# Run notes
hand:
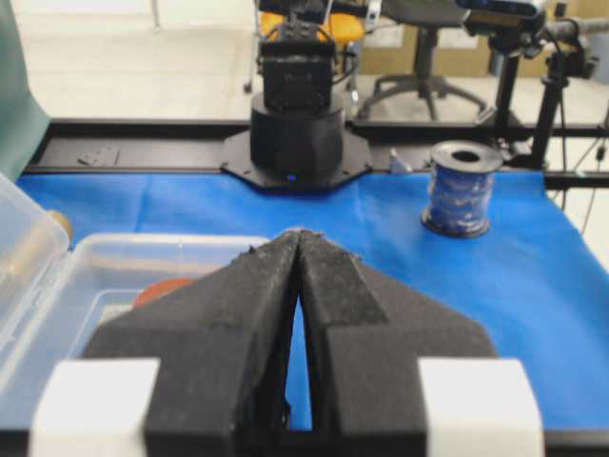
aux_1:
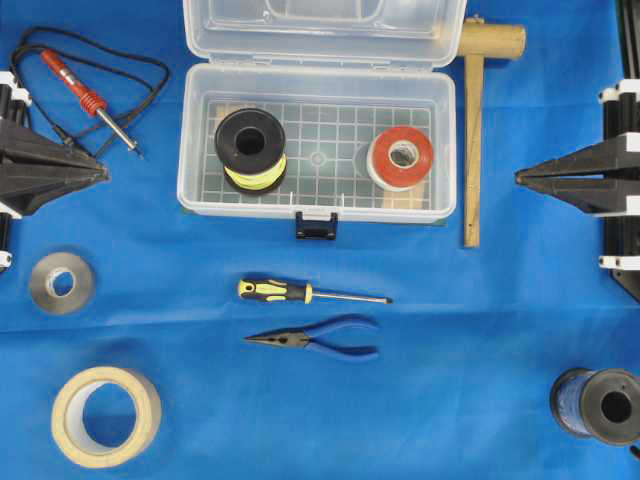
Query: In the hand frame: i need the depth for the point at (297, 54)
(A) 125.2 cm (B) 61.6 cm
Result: (B) 61.6 cm
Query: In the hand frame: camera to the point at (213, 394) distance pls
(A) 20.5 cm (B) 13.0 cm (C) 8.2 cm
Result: (C) 8.2 cm
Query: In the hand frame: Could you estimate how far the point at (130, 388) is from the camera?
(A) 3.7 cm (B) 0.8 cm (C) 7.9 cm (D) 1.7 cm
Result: (C) 7.9 cm
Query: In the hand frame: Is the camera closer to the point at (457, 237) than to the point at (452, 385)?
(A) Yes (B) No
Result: (B) No
